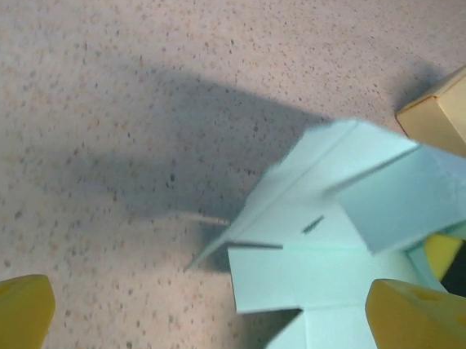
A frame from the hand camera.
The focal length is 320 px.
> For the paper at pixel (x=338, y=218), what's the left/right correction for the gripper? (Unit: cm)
right: 7.6
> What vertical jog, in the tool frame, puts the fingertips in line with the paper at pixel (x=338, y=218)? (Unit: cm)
down: 3.4
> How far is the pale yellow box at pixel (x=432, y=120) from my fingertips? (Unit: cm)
32.0
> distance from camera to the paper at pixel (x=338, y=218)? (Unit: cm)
18.8
